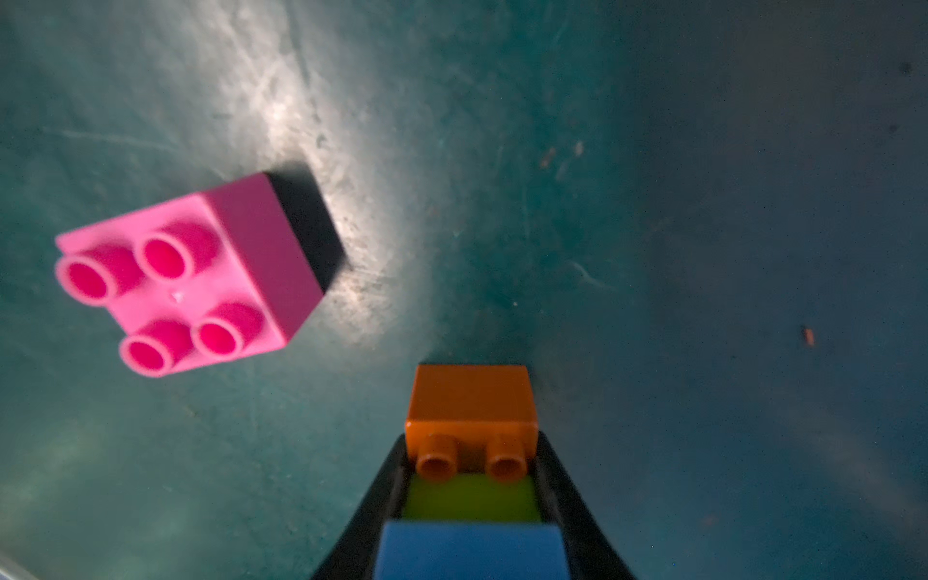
According to the wrist camera, the orange brick at (469, 402) sits relative to the claw's center line at 28 millimeters up.
To aim the arm at the pink brick at (200, 271), jog it 53 millimeters to the left and 63 millimeters up.
The lime green brick at (471, 500) sits 25 millimeters from the gripper's fingertips.
In the left-right direction, the orange brick at (469, 402) is displaced from the claw by 3 millimeters to the left.
